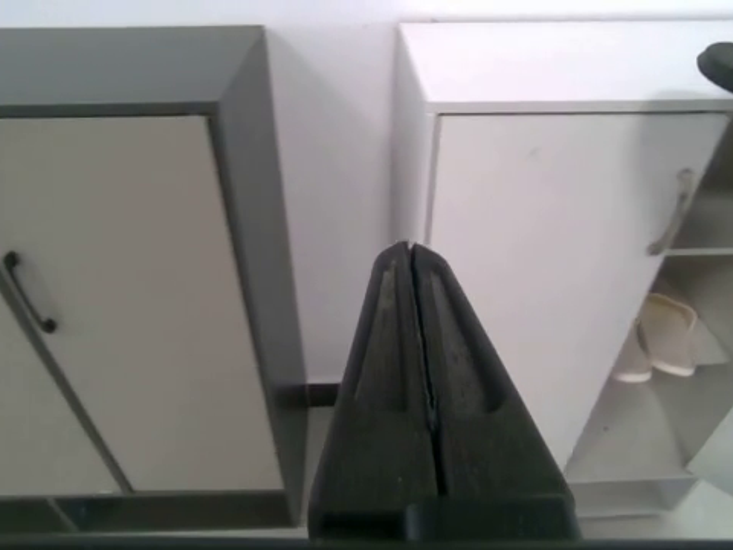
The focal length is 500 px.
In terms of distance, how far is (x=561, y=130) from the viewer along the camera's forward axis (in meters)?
0.384

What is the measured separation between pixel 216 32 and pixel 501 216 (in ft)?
1.224

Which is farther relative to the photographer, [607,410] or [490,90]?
[607,410]

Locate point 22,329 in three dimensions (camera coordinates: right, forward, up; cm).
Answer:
(-35.0, 50.5, -5.5)

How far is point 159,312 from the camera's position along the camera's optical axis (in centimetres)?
50.0

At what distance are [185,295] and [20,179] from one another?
0.542 ft

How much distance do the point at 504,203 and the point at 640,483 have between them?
632 mm

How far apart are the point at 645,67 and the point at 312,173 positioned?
1.335ft

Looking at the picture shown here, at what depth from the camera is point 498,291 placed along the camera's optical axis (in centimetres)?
48.1

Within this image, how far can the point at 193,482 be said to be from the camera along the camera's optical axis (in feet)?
2.279

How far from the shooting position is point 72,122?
381 millimetres

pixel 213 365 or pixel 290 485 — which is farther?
pixel 290 485

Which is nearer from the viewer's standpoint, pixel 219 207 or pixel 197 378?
pixel 219 207

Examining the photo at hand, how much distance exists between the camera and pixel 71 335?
0.514 m

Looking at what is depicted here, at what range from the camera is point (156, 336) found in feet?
1.706

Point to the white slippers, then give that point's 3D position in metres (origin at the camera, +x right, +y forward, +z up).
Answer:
[669, 336], at (0.410, 0.666, -0.084)

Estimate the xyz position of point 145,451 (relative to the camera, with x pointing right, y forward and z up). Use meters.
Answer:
(-0.287, 0.646, -0.230)

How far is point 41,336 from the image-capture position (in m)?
0.514
